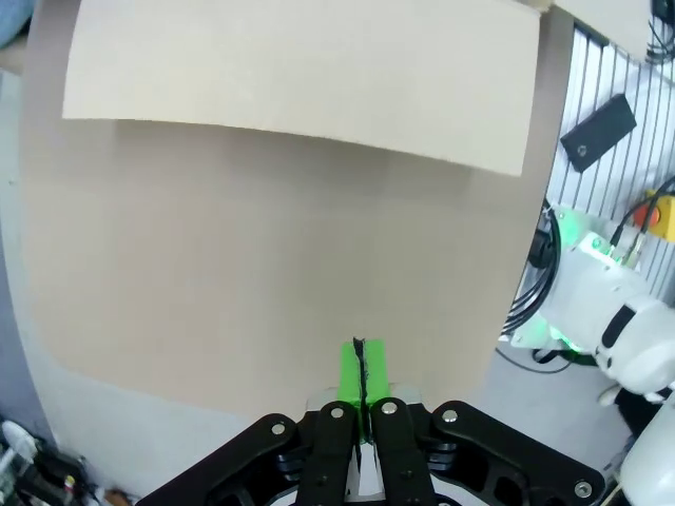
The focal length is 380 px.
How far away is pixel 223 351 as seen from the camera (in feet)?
1.36

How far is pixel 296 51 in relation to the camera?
0.22 meters

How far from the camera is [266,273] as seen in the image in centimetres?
38.3

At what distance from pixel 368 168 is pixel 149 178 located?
0.22 metres

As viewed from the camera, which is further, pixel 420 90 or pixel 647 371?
pixel 647 371

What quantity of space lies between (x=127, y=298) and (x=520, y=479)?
42.7cm

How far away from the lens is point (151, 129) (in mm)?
331

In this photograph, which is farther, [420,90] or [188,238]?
[188,238]

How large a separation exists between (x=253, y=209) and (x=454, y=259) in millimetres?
207

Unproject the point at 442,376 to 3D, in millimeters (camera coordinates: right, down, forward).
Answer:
(128, 142, 430)

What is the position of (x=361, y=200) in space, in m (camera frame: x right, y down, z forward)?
(0.025, -0.054, 0.359)

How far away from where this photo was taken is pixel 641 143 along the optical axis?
1.543 ft

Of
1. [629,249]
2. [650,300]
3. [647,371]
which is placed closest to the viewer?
[647,371]

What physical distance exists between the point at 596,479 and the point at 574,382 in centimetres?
78.7

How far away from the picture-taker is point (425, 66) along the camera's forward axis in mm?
221

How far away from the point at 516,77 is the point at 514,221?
17.8 centimetres

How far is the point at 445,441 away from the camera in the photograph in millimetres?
93

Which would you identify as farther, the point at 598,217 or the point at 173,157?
the point at 598,217

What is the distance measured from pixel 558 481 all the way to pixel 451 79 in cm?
23.2

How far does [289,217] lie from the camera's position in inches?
14.35

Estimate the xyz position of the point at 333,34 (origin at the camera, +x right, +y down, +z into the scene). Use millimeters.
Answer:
(-1, -142, 214)

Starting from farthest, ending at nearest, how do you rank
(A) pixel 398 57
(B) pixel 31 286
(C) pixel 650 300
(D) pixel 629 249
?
1. (D) pixel 629 249
2. (B) pixel 31 286
3. (C) pixel 650 300
4. (A) pixel 398 57

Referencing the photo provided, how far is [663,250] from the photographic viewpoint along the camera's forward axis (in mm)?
530
